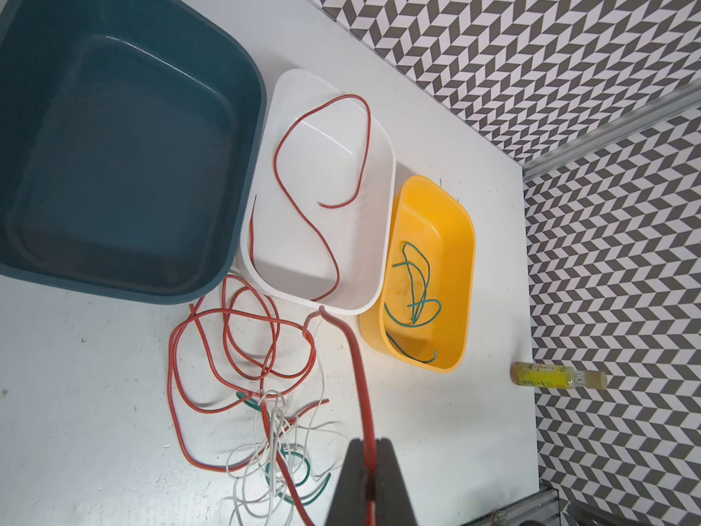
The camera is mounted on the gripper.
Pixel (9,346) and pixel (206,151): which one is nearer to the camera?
Pixel (9,346)
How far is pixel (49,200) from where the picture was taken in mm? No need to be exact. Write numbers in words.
Two hundred fifty millimetres
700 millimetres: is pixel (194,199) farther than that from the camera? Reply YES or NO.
NO
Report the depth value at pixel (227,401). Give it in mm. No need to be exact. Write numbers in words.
Two hundred ninety-four millimetres
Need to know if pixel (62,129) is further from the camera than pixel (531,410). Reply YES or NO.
NO
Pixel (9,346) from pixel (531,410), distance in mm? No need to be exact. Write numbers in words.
Seven hundred eighty-one millimetres
